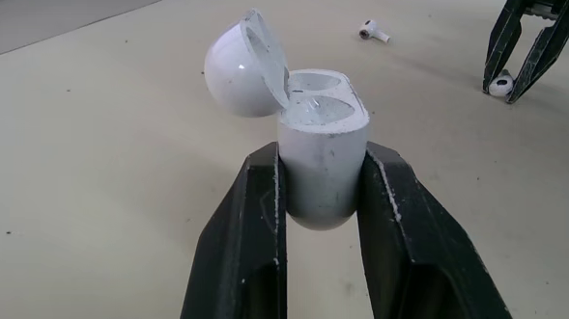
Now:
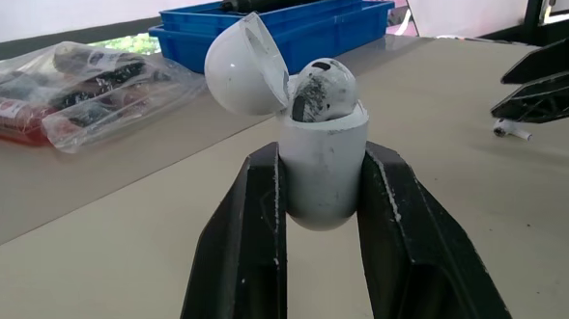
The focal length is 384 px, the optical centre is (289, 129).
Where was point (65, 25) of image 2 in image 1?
out of view
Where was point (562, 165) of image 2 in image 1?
[411, 65]
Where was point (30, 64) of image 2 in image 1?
out of view
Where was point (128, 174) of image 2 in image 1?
out of view
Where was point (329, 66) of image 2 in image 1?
moved
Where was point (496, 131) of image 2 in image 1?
[361, 33]
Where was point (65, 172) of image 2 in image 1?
out of view
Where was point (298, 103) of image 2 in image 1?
moved
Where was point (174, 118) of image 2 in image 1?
[16, 1]
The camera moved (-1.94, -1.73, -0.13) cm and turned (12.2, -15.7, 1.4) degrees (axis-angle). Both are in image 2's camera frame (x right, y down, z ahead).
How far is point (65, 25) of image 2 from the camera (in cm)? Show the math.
In image 1: out of view, so can't triangulate
Depth ≈ 68.6 cm
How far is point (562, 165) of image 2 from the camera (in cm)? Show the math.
In image 1: (411, 65)
Lens distortion: small
Without the rotation = (411, 65) rotated by (-12.2, 15.7, -1.4) degrees = (538, 140)
Disparity in y = 140 - 165 = -25 px
Pixels from centre = 140 - 129 = 11 px
Depth = (focal length · move down - pixels from centre · move ahead) / disparity = (384 · (-1.73) - 11 · (-0.13)) / (-25) = (-664.32 - (-1.43)) / (-25) = -662.89 / (-25) = 26.5 cm
